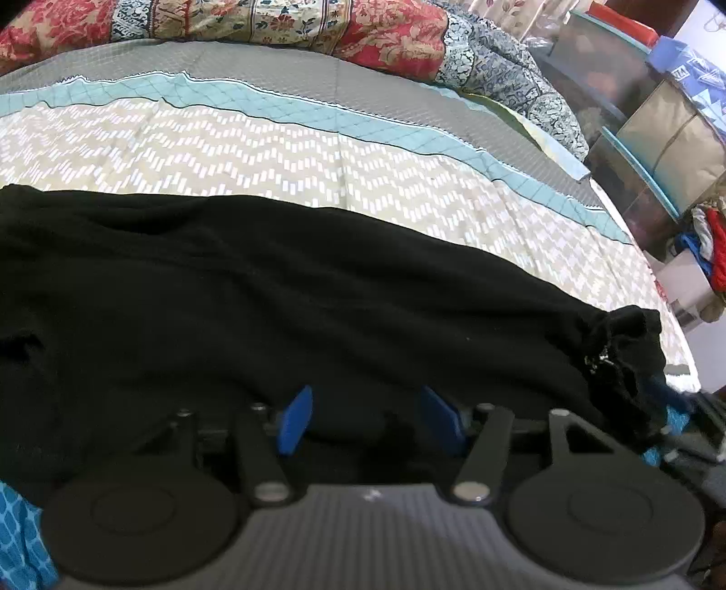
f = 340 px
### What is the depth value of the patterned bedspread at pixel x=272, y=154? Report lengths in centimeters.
About 29.7 cm

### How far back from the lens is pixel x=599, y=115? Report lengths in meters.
About 0.769 m

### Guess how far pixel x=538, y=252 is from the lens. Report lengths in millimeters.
About 367 mm

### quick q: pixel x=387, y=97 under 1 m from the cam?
Yes

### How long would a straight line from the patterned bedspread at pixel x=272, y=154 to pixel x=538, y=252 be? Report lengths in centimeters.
About 31.8 cm

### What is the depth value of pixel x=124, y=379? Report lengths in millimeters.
About 127 mm

